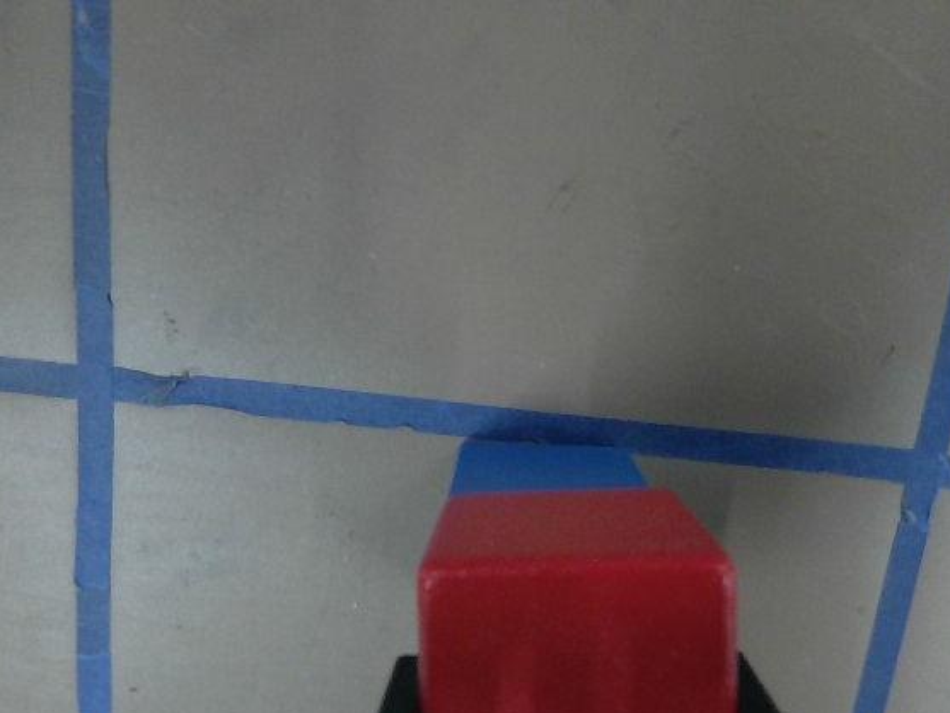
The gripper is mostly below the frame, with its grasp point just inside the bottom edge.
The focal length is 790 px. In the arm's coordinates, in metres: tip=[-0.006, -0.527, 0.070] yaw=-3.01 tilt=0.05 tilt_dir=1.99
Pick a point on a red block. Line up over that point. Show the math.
Red block: pixel (573, 647)
Going straight down, the gripper lands at: (566, 694)
Error right in the image ≈ 0.000 m
Error up in the image ≈ 0.022 m
Image right, in the arm's axes = (cos(yaw), sin(yaw)) = (cos(-3.01), sin(-3.01)) = (-0.991, -0.131)
Image up, in the arm's axes = (-sin(yaw), cos(yaw)) = (0.131, -0.991)
Move = error right × image right + error up × image up = 0.000 × (-0.991, -0.131) + 0.022 × (0.131, -0.991) = (0.003, -0.022) m
Goal = tip + move = (-0.006, -0.527) + (0.003, -0.022) = (-0.003, -0.549) m
Length of the move = √(0.003² + (-0.022)²) = 0.022 m
Lined up before the move (within 0.02 m)? 0.022 ≥ 0.02, so no
